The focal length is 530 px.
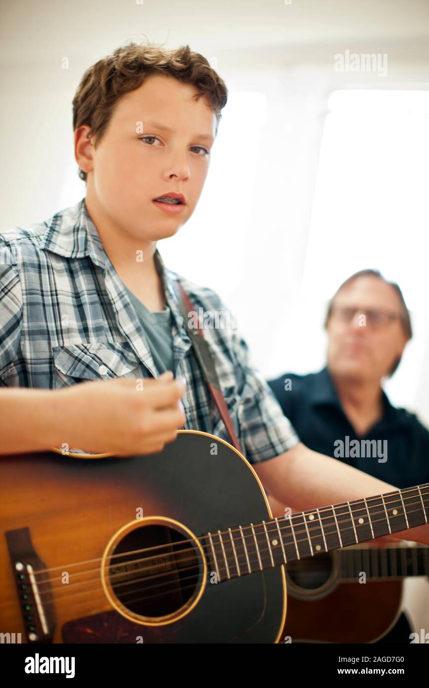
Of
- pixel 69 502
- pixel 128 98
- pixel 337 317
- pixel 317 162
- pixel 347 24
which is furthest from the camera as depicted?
pixel 337 317

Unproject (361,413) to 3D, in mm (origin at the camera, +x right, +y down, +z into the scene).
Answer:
(481, 228, 1733)

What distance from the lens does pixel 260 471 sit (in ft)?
3.70

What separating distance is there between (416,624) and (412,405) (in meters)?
0.74

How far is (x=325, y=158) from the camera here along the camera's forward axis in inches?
55.4

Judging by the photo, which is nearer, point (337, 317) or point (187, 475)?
point (187, 475)

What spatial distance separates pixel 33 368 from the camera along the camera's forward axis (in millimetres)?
862

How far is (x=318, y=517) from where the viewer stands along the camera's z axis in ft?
2.97

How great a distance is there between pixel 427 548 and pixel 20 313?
122cm

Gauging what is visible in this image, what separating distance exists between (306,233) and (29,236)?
834mm

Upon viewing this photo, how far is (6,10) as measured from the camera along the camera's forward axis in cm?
105

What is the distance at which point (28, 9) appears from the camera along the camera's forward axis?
1049 mm

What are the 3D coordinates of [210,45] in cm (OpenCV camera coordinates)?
(-1, -63, 111)

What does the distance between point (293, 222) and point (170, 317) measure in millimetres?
581

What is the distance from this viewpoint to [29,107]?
1071 millimetres

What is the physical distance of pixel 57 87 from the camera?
1081 millimetres

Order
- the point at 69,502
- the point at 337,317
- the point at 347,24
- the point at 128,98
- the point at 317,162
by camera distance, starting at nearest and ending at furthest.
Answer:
the point at 69,502 < the point at 128,98 < the point at 347,24 < the point at 317,162 < the point at 337,317

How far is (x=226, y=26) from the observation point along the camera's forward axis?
1126 mm

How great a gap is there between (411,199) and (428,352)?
30.3 inches

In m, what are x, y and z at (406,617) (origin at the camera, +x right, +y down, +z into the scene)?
(0.55, 0.78, 1.51)

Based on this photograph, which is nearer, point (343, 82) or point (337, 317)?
point (343, 82)

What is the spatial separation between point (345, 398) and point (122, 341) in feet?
3.28

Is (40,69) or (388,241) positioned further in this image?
(388,241)
